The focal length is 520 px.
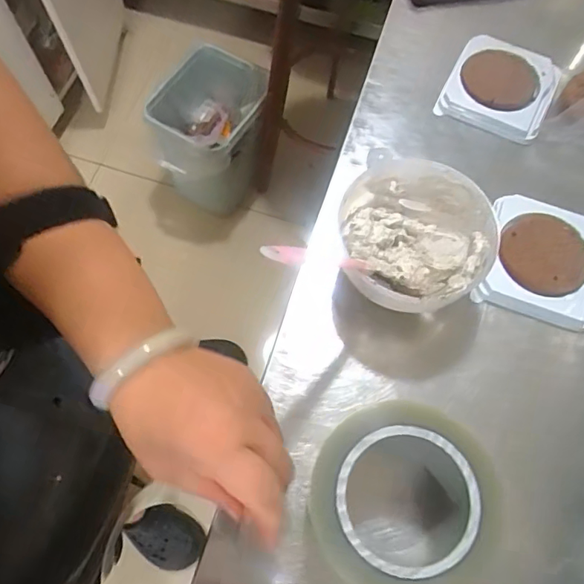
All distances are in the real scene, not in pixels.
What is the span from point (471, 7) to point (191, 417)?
1.884 ft

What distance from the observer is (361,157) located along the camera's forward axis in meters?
0.518

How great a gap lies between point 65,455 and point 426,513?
0.885 feet

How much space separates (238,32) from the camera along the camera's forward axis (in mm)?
1702

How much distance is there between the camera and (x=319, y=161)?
139.2cm

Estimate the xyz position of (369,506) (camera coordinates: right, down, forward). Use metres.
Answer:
(0.060, 0.165, 0.400)

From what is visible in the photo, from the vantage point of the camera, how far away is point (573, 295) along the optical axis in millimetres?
444

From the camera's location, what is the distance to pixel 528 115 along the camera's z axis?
20.43 inches

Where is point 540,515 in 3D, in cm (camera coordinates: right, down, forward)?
(19.5, 17.5, 40.5)

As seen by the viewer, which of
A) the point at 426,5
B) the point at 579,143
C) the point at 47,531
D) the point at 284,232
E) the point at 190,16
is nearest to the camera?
the point at 47,531

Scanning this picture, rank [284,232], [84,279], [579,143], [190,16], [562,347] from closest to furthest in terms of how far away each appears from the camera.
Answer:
[84,279] → [562,347] → [579,143] → [284,232] → [190,16]

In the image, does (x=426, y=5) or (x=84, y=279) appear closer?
(x=84, y=279)

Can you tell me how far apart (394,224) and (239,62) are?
987 millimetres

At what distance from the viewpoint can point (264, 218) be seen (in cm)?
149.6

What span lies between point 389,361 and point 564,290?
0.529 feet

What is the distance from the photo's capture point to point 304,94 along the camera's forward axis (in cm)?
176.0

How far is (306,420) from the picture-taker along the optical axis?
1.388 ft

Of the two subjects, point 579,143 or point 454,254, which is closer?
point 454,254

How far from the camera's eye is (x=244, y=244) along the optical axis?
1.523 metres

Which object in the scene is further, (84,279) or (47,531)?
(47,531)

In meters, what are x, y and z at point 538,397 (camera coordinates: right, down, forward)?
(0.206, 0.088, 0.432)

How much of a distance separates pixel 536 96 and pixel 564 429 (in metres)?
0.325

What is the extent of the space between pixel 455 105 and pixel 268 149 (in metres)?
0.935
